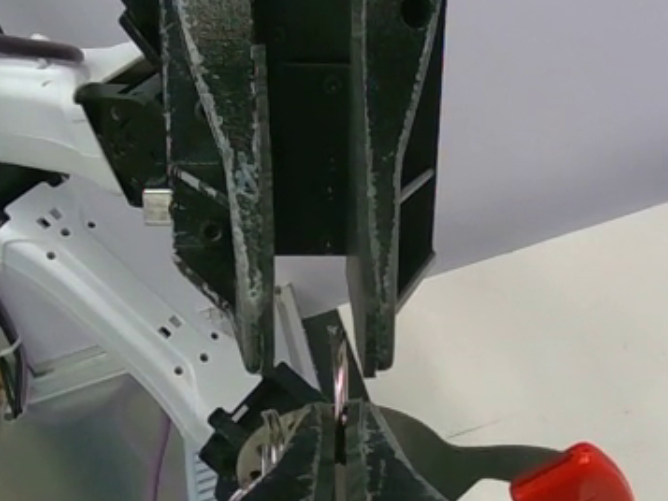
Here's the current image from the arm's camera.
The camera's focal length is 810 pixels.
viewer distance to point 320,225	0.219 m
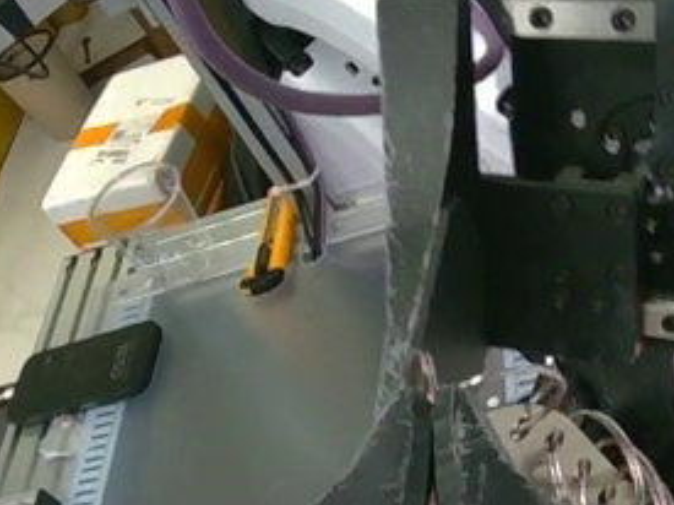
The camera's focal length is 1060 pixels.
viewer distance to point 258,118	0.872 m
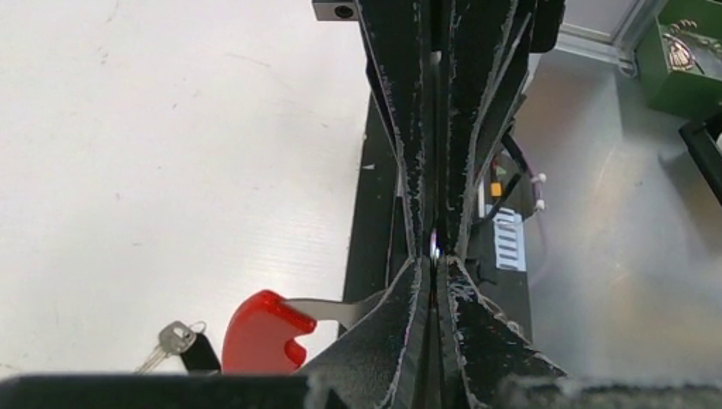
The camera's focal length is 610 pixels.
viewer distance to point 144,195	0.543 m
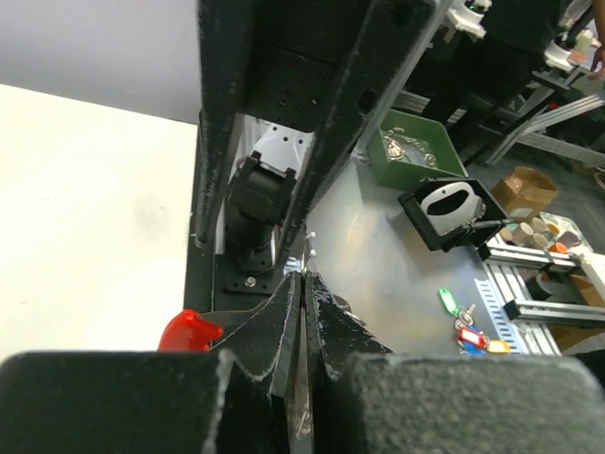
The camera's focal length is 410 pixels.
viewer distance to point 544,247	2.302 m
